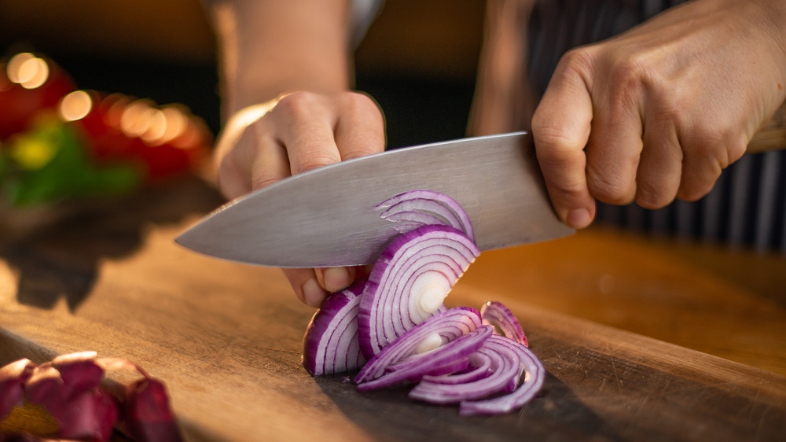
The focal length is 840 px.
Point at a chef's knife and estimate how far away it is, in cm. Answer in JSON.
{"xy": [374, 179], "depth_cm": 40.4}
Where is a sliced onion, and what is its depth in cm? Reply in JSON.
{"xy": [411, 283], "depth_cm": 39.0}
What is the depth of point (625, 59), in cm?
40.2
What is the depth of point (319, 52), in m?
0.556
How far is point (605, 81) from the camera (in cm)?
40.6
